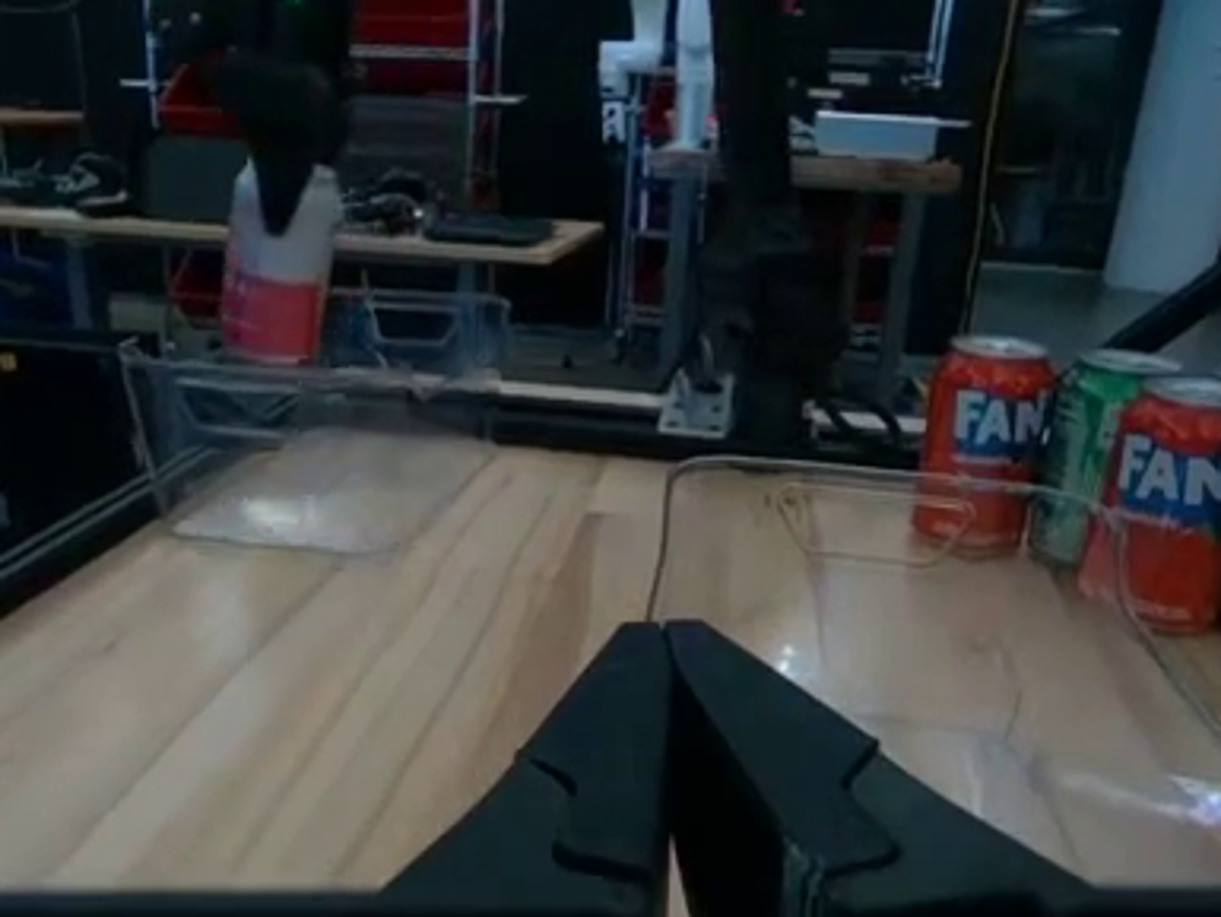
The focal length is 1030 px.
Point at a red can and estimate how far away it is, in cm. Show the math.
Position in the image: (1190, 452)
Edges: (1147, 623), (1208, 380)
Size in the image = sqrt((1208 - 1147)^2 + (623 - 380)^2) = 251 px
Actual size: about 12.6 cm
Depth = focal length * actual size / size in the image = 1030 * 12.6 / 251 = 51.7 cm
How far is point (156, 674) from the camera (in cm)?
45.5
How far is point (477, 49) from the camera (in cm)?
341.8
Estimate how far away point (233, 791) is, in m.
0.38
